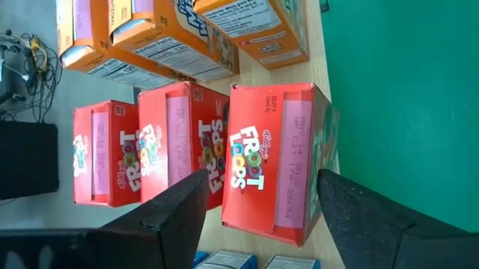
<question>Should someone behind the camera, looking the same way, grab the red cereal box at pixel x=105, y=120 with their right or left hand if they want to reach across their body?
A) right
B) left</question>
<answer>A)</answer>
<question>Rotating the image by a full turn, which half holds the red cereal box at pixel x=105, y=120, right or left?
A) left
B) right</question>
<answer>A)</answer>
